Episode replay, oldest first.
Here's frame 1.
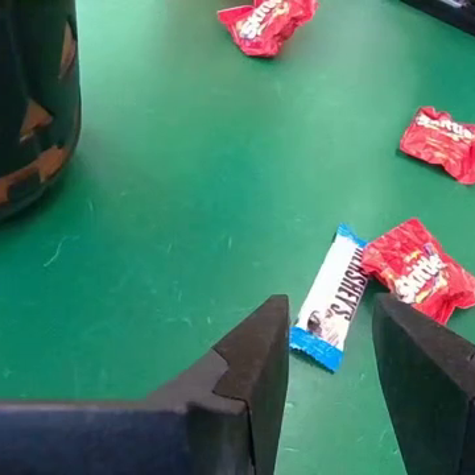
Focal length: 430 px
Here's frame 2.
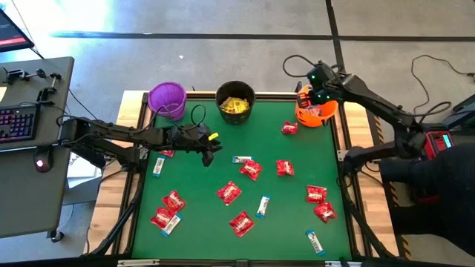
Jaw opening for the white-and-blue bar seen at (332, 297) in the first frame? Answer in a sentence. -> A grasp on the white-and-blue bar seen at (332, 297) in the first frame requires a jaw opening of about 1.2 inches.
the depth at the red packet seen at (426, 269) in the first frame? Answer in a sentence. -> The camera sees the red packet seen at (426, 269) in the first frame at a depth of 10.7 inches.
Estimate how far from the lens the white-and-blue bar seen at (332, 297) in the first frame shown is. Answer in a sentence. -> Relative to the camera, the white-and-blue bar seen at (332, 297) in the first frame shown sits at a depth of 9.9 inches.
